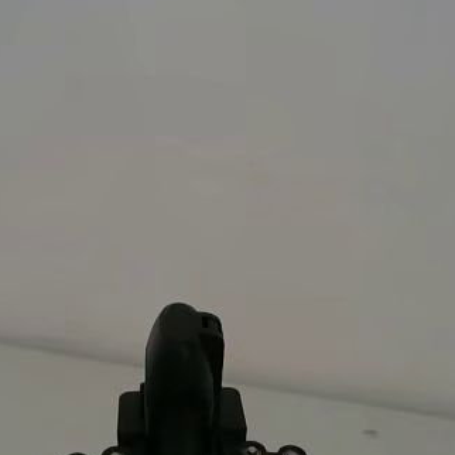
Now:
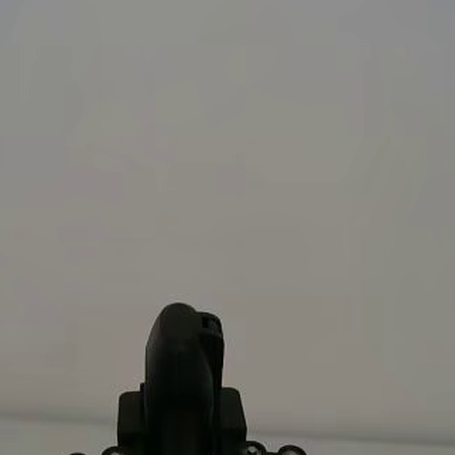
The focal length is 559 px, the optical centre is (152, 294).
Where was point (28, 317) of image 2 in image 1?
[39, 243]
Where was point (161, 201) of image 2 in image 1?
[198, 132]
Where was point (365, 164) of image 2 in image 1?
[423, 116]
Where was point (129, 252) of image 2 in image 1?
[155, 184]
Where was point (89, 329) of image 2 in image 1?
[102, 263]
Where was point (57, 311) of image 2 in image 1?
[70, 240]
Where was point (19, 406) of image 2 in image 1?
[17, 335]
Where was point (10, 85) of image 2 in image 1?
out of view
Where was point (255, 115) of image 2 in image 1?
[313, 47]
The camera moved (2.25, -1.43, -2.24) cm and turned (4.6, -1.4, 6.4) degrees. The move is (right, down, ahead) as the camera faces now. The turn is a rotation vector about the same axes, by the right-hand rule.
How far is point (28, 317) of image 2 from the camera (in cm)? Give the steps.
Match in image 1: (39, 243)
Lens distortion: small
Without the rotation = (39, 243) rotated by (-4.6, 1.4, -6.4) degrees = (51, 300)
Disparity in x = 51 - 28 = 23 px
Pixels from centre = 51 - 152 = -101 px
Depth = (focal length · move right - pixels from centre · move ahead) / disparity = (559 · 2.25 - (-101) · (-2.24)) / 23 = (1257.75 - 226.24) / 23 = 1031.51 / 23 = 44.8 cm
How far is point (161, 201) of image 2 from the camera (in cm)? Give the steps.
Match in image 1: (198, 132)
Lens distortion: small
Without the rotation = (198, 132) rotated by (-4.6, 1.4, -6.4) degrees = (195, 175)
Disparity in x = 195 - 161 = 34 px
Pixels from centre = 195 - 152 = 43 px
Depth = (focal length · move right - pixels from centre · move ahead) / disparity = (559 · 2.25 - 43 · (-2.24)) / 34 = (1257.75 - (-96.32)) / 34 = 1354.07 / 34 = 39.8 cm
